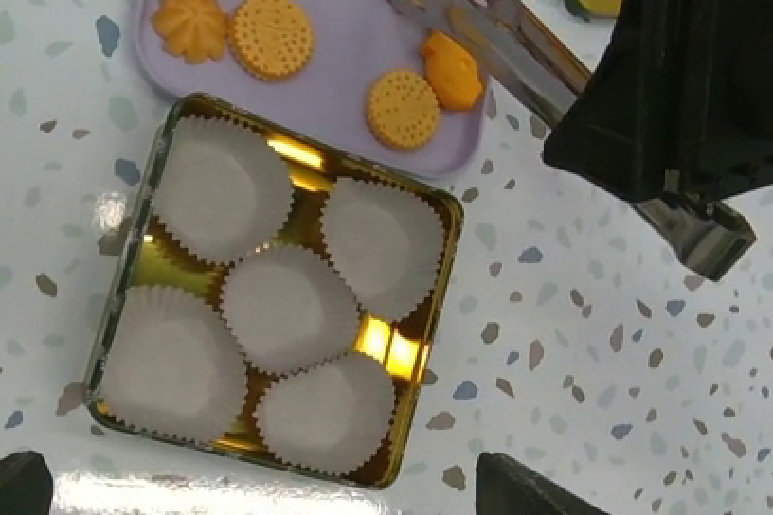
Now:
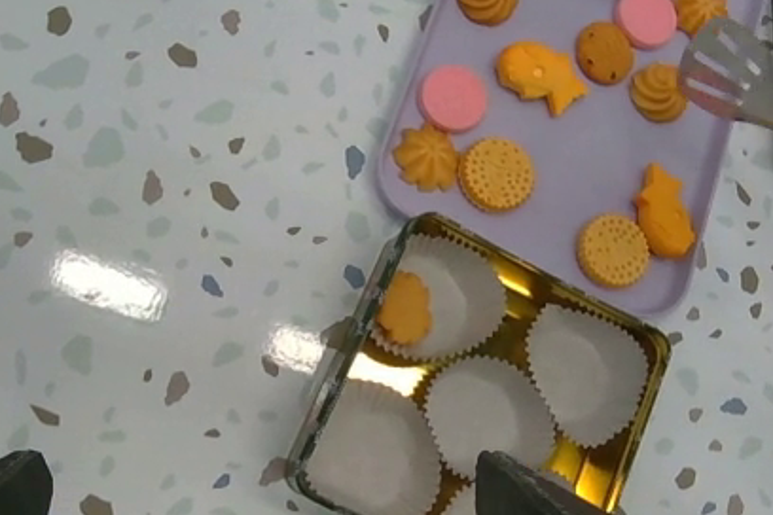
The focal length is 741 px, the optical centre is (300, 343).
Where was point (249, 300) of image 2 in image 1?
[8, 214]
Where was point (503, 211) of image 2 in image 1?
[282, 78]
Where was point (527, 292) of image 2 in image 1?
[318, 165]
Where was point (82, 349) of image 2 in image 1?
out of view
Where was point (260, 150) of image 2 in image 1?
out of view
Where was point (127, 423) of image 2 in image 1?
out of view
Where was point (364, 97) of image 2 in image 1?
out of view
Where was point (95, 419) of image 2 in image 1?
out of view
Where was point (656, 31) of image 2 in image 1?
out of view
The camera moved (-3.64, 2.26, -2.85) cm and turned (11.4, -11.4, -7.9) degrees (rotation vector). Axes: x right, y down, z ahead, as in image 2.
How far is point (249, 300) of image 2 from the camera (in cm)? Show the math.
In image 1: (8, 214)
Lens distortion: small
Corrected for the turn = (8, 214) rotated by (-11.4, 11.4, 7.9) degrees = (180, 339)
Parallax in x = 180 - 249 = -69 px
Pixels from centre = 180 - 300 = -120 px
Depth = (focal length * move right - pixels from centre * move ahead) / parallax = (741 * (-3.64) - (-120) * (-2.85)) / (-69) = (-2697.24 - 342) / (-69) = -3039.24 / (-69) = 44.0 cm
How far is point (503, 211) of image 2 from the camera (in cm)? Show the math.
In image 1: (282, 78)
Lens distortion: small
Corrected for the turn = (282, 78) rotated by (-11.4, 11.4, 7.9) degrees = (454, 242)
Parallax in x = 454 - 503 = -49 px
Pixels from centre = 454 - 300 = 154 px
Depth = (focal length * move right - pixels from centre * move ahead) / parallax = (741 * (-3.64) - 154 * (-2.85)) / (-49) = (-2697.24 - (-438.9)) / (-49) = -2258.34 / (-49) = 46.1 cm
